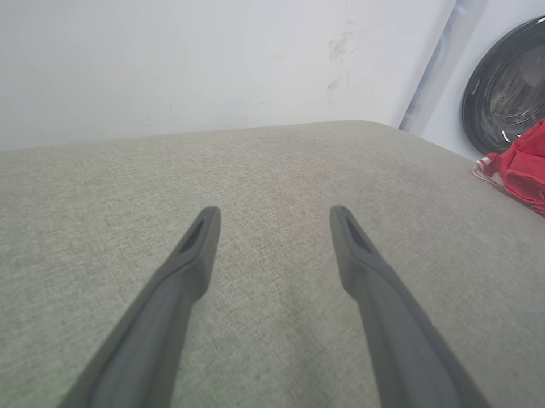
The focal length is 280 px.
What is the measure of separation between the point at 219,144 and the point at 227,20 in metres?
0.296

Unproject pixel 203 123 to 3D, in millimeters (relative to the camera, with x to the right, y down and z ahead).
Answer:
(-134, -157, 543)

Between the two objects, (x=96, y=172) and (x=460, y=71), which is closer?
(x=96, y=172)

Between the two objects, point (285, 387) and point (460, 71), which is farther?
point (460, 71)

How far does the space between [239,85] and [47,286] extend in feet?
1.644

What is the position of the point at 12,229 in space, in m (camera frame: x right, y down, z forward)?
(-0.143, 0.014, 0.154)

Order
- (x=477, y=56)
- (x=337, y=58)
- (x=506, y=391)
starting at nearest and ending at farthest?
(x=506, y=391), (x=337, y=58), (x=477, y=56)

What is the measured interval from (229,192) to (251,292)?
0.095 metres

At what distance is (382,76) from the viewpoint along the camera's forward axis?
0.826 metres

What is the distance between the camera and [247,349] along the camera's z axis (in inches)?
4.83

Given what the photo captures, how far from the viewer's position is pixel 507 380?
13.5 centimetres

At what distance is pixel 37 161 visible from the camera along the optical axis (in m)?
0.224

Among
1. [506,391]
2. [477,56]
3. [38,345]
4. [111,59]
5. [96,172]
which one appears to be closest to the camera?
[38,345]

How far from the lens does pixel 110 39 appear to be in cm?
38.2

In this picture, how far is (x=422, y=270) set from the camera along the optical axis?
185 millimetres

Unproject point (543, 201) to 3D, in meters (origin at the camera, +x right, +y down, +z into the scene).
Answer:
(0.334, -0.003, 0.317)

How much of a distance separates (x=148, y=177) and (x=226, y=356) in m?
0.155

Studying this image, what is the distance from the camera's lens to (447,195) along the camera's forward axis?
0.296 metres

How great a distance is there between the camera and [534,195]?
1.067 ft

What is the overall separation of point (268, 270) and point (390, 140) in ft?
1.212

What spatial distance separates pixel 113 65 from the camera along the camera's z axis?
40.1cm

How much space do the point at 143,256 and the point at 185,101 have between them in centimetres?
41.5

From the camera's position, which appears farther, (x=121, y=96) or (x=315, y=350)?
(x=121, y=96)
